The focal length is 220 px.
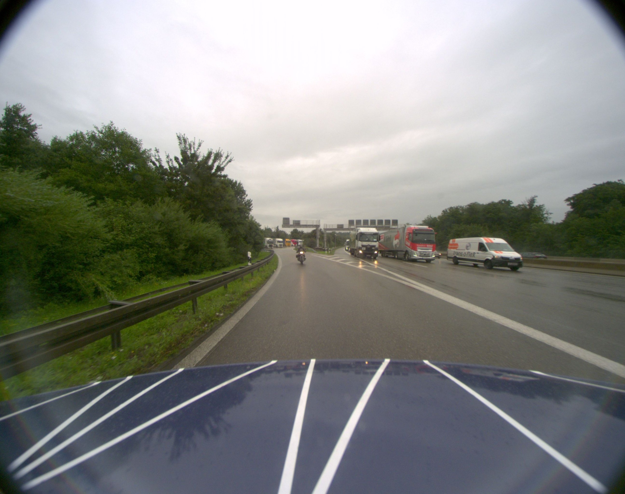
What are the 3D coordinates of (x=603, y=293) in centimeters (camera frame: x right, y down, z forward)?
(1070, 163, 810)

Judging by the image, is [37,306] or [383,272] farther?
[383,272]

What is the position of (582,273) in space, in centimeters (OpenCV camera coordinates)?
(2019, 179, 1648)

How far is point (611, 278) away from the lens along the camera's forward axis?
48.6 ft

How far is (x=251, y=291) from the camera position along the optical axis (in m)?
8.10

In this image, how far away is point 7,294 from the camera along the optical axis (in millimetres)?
5584

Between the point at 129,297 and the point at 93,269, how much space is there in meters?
1.75

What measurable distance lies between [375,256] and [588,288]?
18.1 meters

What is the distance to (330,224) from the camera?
6025 cm

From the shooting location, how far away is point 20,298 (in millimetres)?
5794

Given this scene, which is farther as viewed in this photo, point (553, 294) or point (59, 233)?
point (553, 294)

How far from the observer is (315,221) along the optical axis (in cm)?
5229

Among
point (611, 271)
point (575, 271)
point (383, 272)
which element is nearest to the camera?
point (383, 272)

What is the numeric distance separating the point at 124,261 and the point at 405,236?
23815 millimetres

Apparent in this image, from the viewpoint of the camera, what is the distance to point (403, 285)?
892cm

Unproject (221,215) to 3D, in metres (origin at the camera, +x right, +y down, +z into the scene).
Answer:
(-9.99, -3.67, 23.73)

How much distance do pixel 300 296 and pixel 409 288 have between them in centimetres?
419

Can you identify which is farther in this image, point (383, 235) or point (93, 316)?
point (383, 235)

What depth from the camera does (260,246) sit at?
40202mm

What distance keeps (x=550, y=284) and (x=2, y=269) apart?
18723 millimetres

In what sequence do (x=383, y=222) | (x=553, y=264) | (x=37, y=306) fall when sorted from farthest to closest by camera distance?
1. (x=383, y=222)
2. (x=553, y=264)
3. (x=37, y=306)

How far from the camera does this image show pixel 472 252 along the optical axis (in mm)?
18911

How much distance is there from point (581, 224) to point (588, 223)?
2.29 m
